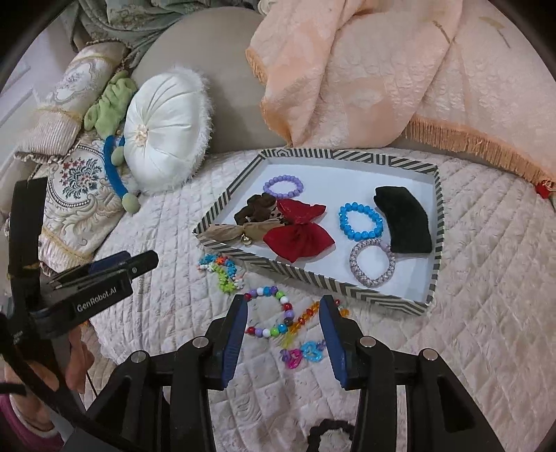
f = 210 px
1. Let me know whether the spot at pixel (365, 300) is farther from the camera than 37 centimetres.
no
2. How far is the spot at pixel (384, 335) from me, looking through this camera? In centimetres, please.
The camera is 18.3 centimetres from the spot at pixel (384, 335).
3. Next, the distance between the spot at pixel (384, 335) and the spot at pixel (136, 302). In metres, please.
Best guess: 0.381 metres.
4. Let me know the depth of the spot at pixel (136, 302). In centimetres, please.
It's roughly 31.3 centimetres from the lens.
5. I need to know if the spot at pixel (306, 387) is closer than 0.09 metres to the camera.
no
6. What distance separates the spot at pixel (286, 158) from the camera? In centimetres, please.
Depth: 39.4 centimetres.
